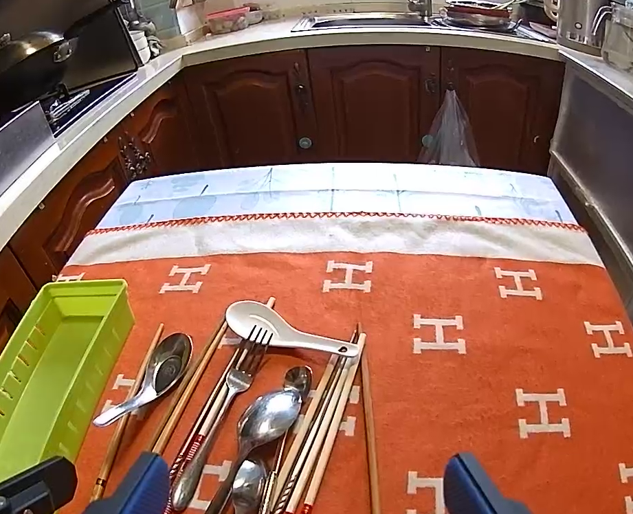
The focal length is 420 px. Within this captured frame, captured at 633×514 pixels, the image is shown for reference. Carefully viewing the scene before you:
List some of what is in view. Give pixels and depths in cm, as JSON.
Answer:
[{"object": "empty lime-green utensil tray", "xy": [29, 400], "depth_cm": 32.3}, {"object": "sink", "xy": [409, 18], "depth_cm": 127.1}, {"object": "pan", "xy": [29, 56], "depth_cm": 65.5}, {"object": "white ceramic spoon", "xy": [285, 332], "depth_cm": 35.0}, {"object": "small table", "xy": [339, 185], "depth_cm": 55.7}]

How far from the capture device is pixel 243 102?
1.156m

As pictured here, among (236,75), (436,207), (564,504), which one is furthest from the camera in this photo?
(236,75)

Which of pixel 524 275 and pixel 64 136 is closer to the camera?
pixel 524 275

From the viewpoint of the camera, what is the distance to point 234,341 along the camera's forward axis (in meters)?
0.361

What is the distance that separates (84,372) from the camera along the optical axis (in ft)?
0.993

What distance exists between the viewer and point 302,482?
253mm

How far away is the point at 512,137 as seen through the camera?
3.755 feet

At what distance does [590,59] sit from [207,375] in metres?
1.236

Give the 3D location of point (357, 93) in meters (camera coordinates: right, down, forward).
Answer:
(0.113, -0.468, 1.125)

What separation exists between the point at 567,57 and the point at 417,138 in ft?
1.702

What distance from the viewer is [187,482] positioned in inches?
10.08

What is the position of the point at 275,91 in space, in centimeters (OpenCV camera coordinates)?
(-11.2, -47.6, 113.3)

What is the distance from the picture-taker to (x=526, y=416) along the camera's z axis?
0.277m

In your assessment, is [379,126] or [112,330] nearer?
[112,330]

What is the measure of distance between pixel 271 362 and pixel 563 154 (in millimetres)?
1091

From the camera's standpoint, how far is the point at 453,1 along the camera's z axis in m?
1.158

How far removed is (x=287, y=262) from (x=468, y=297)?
0.184 m
